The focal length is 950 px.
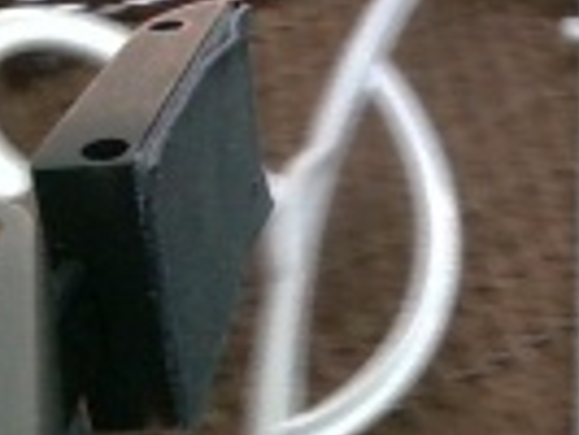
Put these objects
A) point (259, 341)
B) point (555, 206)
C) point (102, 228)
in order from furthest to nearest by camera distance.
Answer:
point (555, 206)
point (259, 341)
point (102, 228)

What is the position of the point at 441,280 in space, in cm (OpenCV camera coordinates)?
(4.5, 1.9, 27.7)

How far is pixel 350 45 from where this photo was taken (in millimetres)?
340

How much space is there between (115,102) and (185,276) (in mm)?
18

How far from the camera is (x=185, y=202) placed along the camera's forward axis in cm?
9.0

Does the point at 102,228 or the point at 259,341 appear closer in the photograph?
the point at 102,228

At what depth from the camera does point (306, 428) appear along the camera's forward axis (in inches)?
9.96

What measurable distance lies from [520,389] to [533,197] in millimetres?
66

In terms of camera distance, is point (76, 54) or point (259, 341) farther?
point (76, 54)

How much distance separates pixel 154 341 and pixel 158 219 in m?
0.011

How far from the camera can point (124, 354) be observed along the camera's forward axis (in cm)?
8.9

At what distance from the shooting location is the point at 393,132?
318 millimetres

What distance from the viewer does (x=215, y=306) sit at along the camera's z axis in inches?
3.87

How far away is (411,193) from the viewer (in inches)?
11.96

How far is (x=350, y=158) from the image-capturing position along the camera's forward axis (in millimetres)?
314

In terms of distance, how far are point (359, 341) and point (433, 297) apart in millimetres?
25

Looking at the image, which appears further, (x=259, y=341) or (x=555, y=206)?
(x=555, y=206)

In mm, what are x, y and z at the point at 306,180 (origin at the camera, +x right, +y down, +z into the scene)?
(6, -12, 295)

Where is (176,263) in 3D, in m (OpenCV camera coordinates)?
(-0.010, 0.004, 0.088)

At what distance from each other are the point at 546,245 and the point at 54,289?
0.745 feet

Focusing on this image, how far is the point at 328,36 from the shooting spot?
346mm

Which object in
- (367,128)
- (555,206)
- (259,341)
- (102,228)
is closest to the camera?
(102,228)
